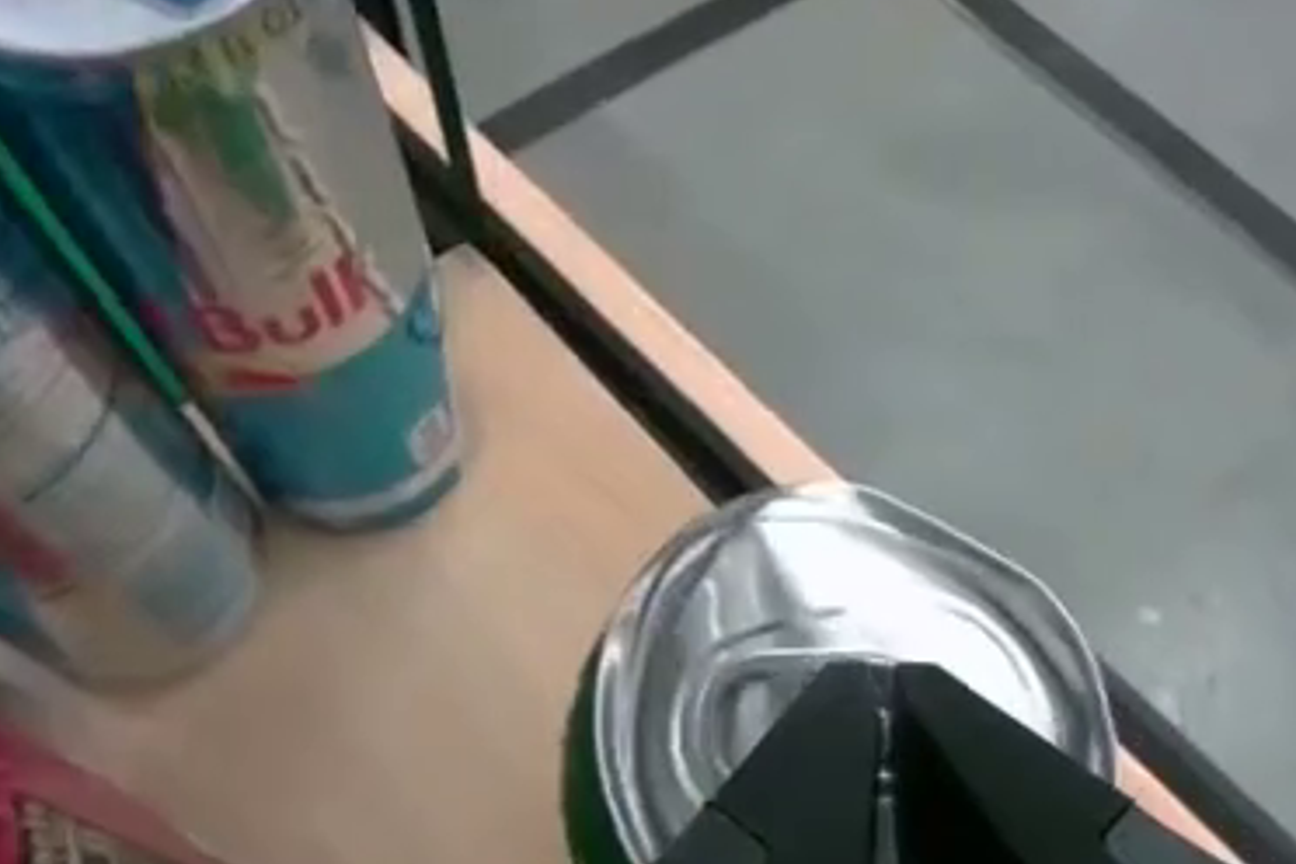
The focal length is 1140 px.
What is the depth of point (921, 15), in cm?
156.4
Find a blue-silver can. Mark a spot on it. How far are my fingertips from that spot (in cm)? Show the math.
Where the fingertips would meet: at (903, 719), depth ≈ 10.9 cm
Blue-silver can: at (148, 29), depth ≈ 13.7 cm
Forward = object depth − fingertip depth = 13.7 − 10.9 = 2.8 cm
Right of the fingertips ≈ -8.9 cm
Down from the fingertips ≈ -7.9 cm
Distance = √(forward² + right² + down²) = √(2.8² + (-8.9)² + (-7.9)²) = 12.2 cm
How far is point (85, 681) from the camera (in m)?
0.220
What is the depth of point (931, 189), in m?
1.430
